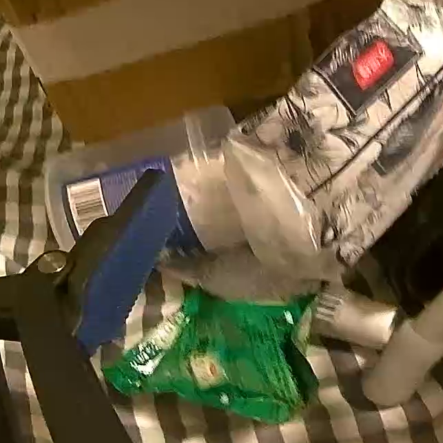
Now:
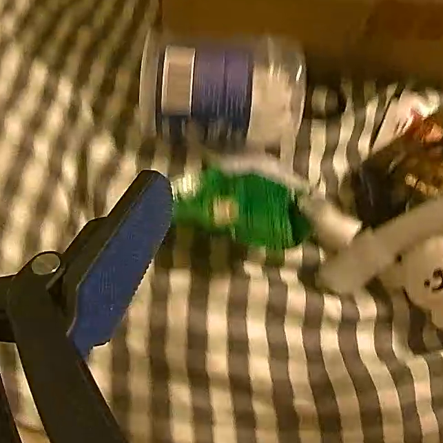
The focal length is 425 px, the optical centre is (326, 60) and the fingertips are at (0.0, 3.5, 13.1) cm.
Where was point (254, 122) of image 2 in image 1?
[205, 231]
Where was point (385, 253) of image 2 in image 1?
[439, 343]
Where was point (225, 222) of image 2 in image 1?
[212, 386]
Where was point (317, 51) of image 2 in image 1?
[263, 105]
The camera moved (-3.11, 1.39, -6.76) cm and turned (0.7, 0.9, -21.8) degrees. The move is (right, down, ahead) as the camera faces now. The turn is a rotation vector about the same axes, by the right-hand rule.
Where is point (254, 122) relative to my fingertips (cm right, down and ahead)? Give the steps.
Match in image 1: (205, 231)
Lens distortion: too large to triangulate
Depth by eye ≈ 21.3 cm
Right of the camera = (x − centre x) × depth ÷ focal length = (254 − 326) × 21.3 ÷ 425 = -3.6 cm
Down from the camera = (y − centre y) × depth ÷ focal length = (122 − 60) × 21.3 ÷ 425 = 3.1 cm
Offset = (right, down, depth) − fingertips = (-3.6, 3.1, 21.3) − (0.0, 3.5, 13.1) = (-3.6, -0.4, 8.2) cm
Between the fingers? no
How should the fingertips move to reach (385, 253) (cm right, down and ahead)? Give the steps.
Match in image 1: (439, 343)
Lens distortion: too large to triangulate
Depth by eye ≈ 19.1 cm
Right of the camera ≈ 2.9 cm
Down from the camera ≈ 9.5 cm
Offset = (right, down, depth) − fingertips = (2.9, 9.5, 19.1) − (0.0, 3.5, 13.1) = (2.9, 6.0, 6.0) cm
Between the fingers? no
